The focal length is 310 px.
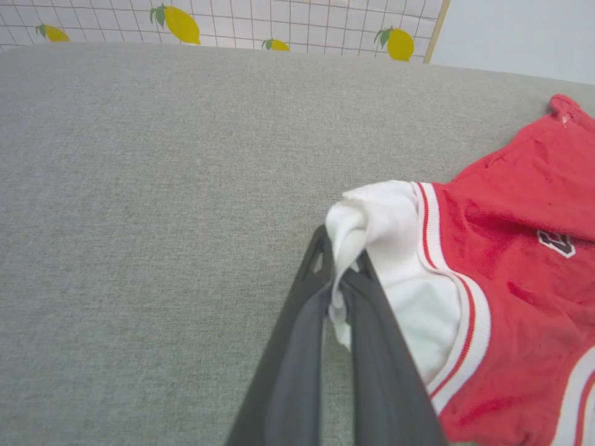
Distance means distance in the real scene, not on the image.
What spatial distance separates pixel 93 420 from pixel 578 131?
0.439 metres

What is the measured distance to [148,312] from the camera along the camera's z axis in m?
0.166

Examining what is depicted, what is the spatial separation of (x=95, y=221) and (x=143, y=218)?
1.15 inches

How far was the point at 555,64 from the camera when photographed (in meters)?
0.988

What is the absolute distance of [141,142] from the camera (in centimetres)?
24.0

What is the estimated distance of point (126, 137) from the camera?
243 mm

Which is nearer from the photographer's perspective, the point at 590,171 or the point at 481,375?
the point at 481,375

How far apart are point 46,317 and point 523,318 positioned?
247 mm

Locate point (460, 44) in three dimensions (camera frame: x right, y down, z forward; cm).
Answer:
(55.7, -61.5, 95.6)

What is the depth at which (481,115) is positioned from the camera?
0.289m

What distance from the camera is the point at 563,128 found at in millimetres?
274

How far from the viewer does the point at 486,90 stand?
334mm

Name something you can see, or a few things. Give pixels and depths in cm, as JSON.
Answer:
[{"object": "tabletop", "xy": [114, 186], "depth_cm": 21.3}, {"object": "red jersey-style garment", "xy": [548, 247], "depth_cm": 18.4}]

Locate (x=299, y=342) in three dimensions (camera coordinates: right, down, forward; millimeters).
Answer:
(0, 25, 64)

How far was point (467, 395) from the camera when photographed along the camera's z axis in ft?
0.453

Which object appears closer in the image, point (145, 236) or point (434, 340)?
point (434, 340)

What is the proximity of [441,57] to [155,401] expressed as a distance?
121.7 centimetres

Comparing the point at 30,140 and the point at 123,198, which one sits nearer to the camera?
the point at 123,198
